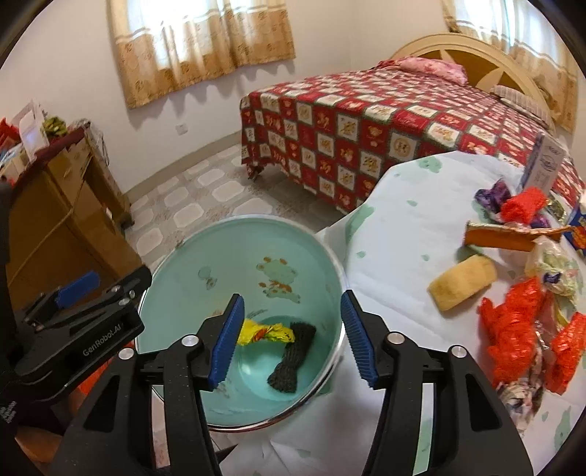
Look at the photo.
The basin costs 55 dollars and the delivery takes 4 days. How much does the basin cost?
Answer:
55 dollars
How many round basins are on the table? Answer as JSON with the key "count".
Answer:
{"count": 1}
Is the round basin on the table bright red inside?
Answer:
No, the inside of the round basin is pale green.
the depth at the point at column 201, row 94? Report lengths in cm.
Answer:
144
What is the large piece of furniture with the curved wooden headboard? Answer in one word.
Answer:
Bed
